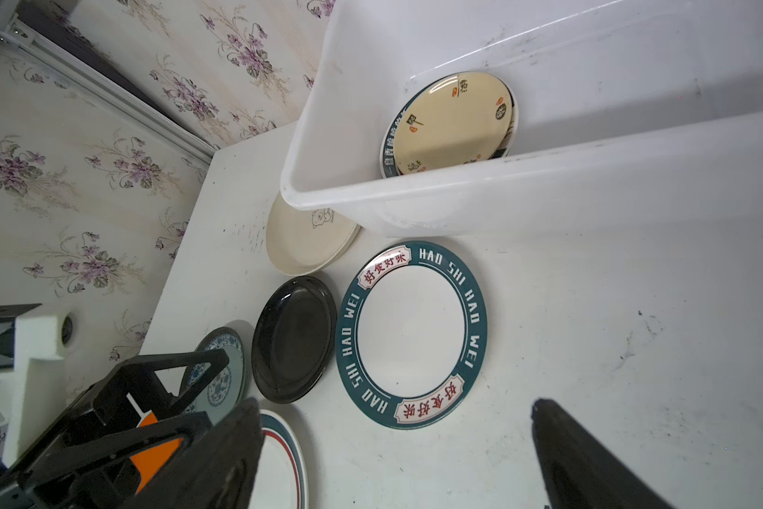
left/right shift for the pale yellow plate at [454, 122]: 8.3 centimeters to the right.
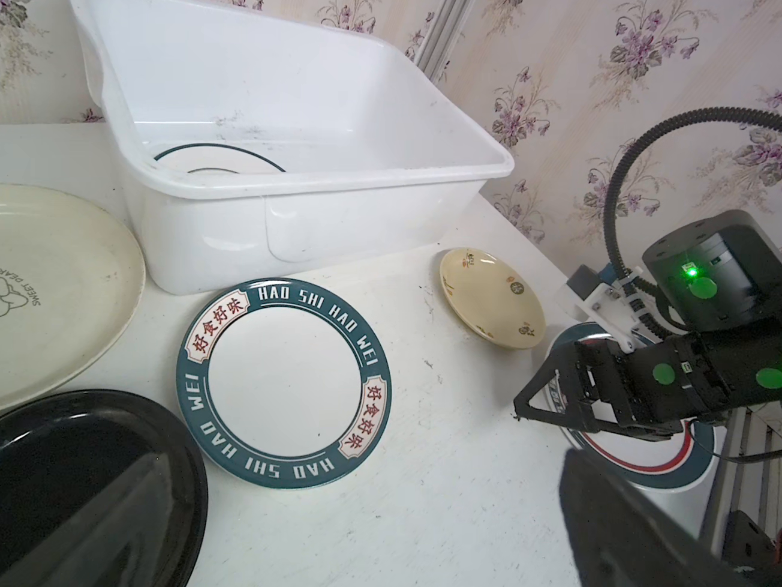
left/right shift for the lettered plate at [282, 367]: 7.2 centimeters to the left.
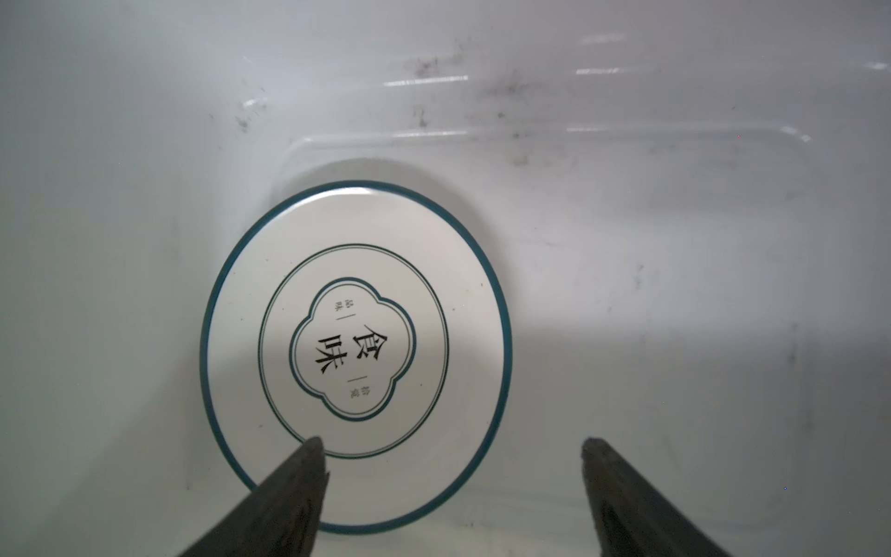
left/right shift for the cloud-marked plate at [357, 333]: 5.4 centimeters to the left.
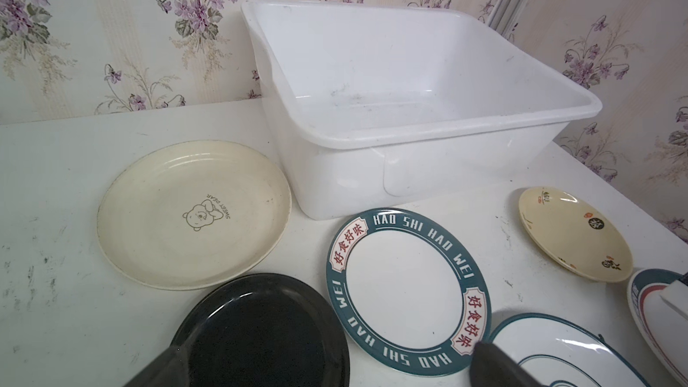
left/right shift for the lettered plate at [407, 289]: 8.8 centimeters to the right.
